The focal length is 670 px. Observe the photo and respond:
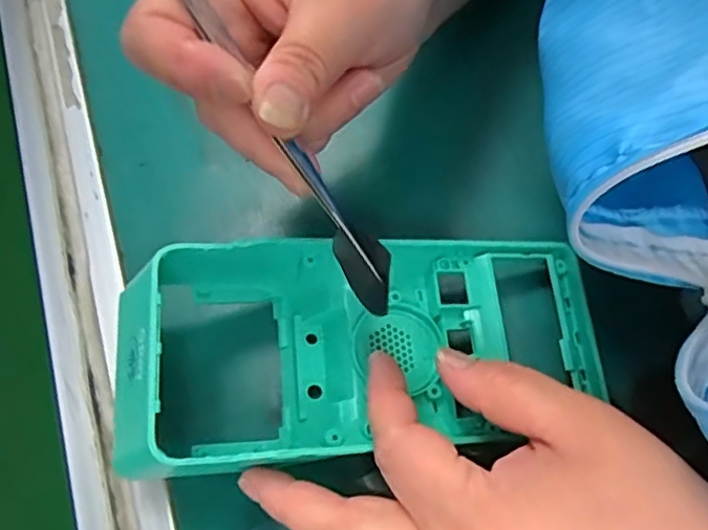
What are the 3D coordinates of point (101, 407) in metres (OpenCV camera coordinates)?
(-0.107, 0.061, 0.285)

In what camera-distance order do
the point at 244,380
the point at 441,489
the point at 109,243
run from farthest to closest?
the point at 109,243 > the point at 244,380 > the point at 441,489

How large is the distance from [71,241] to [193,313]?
0.252 ft

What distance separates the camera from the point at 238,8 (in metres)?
0.218

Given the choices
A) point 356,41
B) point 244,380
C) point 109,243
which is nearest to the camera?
point 356,41

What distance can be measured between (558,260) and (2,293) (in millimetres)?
524

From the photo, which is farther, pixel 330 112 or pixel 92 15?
pixel 92 15

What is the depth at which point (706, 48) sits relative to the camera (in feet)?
0.605

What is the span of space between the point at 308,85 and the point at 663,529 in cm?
16.6

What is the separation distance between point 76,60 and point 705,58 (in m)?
0.318

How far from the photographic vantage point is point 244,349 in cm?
29.0

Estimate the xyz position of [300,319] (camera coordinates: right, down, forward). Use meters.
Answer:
(-0.022, 0.023, 0.280)

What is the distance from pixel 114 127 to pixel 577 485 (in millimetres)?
278

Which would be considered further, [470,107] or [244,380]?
[470,107]

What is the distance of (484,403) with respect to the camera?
0.222 metres

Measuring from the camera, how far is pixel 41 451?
66.1 cm

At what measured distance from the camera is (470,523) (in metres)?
0.188

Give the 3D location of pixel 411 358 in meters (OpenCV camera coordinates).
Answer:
(0.023, 0.037, 0.267)

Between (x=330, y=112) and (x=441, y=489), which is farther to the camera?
(x=330, y=112)

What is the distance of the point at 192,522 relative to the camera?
0.261 m

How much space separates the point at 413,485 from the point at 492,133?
0.185 meters

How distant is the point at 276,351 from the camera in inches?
11.36

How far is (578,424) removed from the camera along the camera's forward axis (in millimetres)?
204
